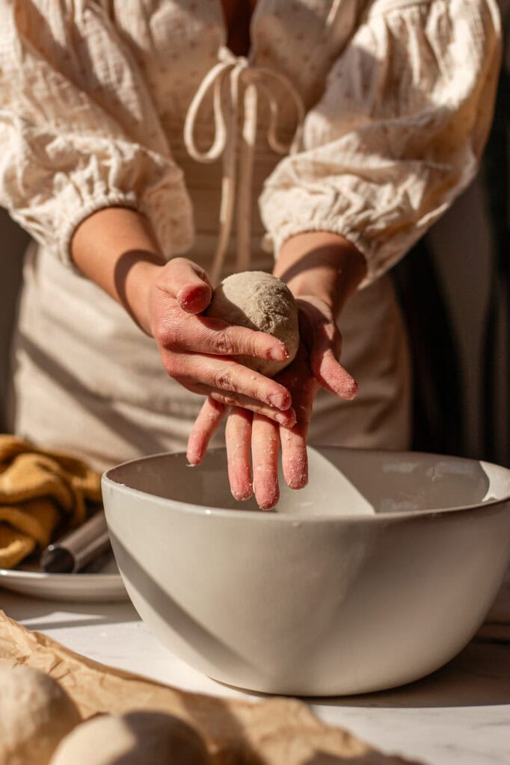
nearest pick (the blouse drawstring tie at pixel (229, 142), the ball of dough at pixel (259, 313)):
the ball of dough
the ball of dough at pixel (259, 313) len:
2.9in
